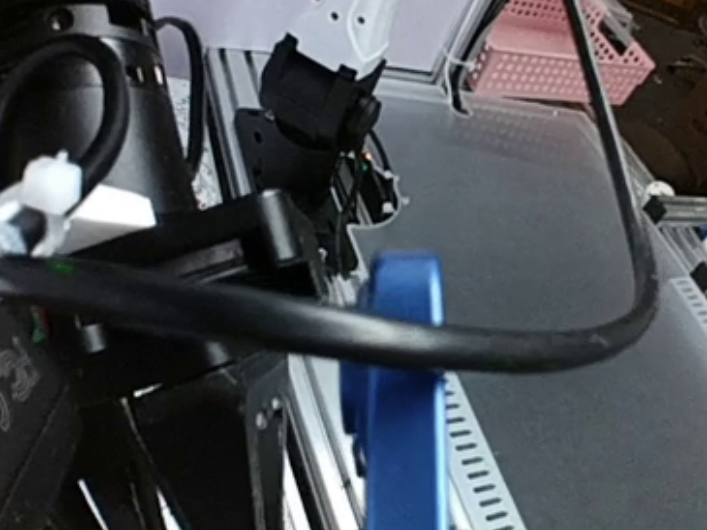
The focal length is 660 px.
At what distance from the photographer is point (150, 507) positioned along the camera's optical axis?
0.505 ft

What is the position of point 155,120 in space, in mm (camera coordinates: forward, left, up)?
(137, 43, 31)

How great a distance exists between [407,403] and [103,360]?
68 millimetres

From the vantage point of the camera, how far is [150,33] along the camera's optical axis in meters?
0.145

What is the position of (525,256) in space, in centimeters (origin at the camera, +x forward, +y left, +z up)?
(61.9, -16.5, 0.8)

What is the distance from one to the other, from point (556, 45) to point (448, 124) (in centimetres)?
37.8

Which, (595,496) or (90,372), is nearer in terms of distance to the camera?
(90,372)

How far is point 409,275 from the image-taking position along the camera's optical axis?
0.072m

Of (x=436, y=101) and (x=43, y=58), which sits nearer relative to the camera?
(x=43, y=58)

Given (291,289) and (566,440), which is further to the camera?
(566,440)

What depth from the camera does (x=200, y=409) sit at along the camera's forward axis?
0.112 meters

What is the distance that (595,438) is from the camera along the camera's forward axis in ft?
1.613

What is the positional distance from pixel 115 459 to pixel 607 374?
0.489 metres

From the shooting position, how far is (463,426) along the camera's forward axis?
0.463 m

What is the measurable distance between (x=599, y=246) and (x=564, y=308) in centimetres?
12.9

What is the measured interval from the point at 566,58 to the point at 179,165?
0.764 m

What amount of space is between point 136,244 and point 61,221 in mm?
41

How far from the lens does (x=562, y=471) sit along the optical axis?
460mm

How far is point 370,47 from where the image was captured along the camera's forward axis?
16.81 inches

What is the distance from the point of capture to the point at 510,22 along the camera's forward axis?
963 mm

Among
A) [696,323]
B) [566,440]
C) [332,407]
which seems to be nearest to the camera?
[332,407]

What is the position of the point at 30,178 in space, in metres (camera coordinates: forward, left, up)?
(0.070, 0.037, 0.009)

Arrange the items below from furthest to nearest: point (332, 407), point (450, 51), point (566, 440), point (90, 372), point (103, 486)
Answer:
point (450, 51) > point (566, 440) > point (332, 407) > point (103, 486) > point (90, 372)
